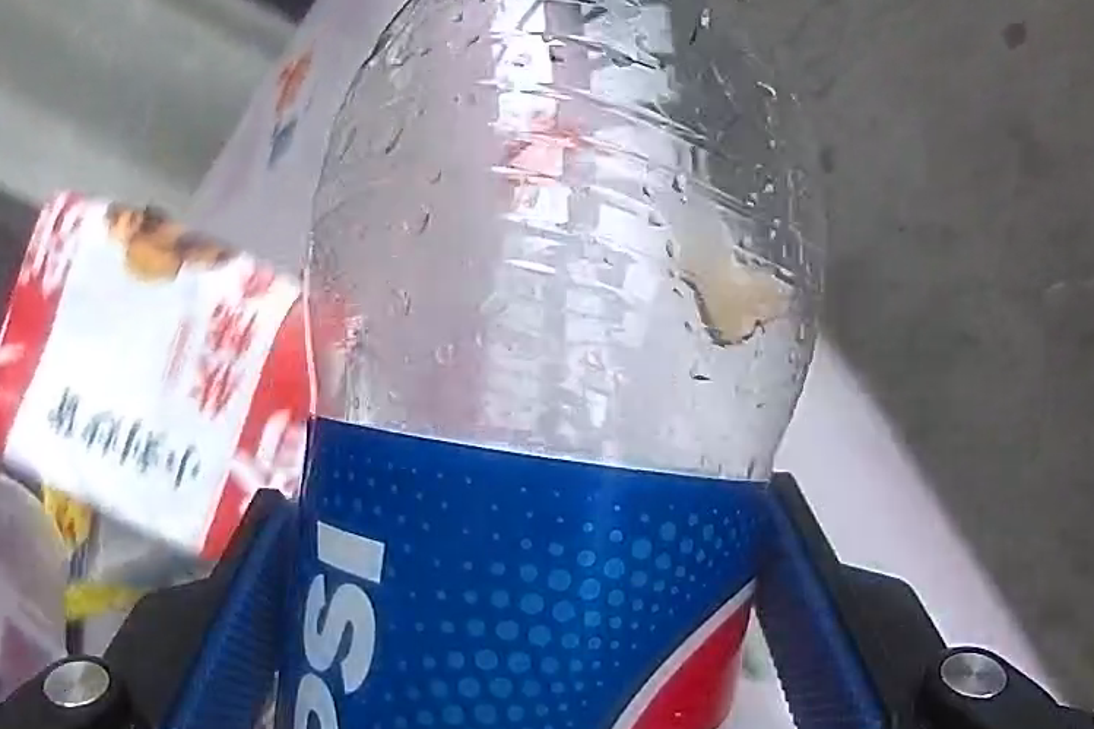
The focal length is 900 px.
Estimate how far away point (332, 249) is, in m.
0.11
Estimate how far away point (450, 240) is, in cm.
9.9
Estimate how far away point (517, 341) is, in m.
0.09
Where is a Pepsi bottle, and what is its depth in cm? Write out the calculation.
Location: (568, 241)
Endpoints: (307, 483), (758, 528)
Size in pixels = sqrt((758 - 307)^2 + (528 - 483)^2) = 453 px
Real size ≈ 5.3 cm
Depth = focal length * real size / size in pixels = 900 * 5.3 / 453 = 10.5 cm
